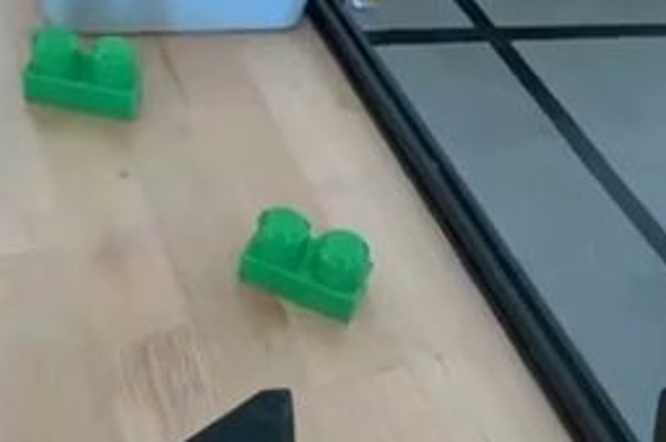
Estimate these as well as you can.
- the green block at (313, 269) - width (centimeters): 3.6
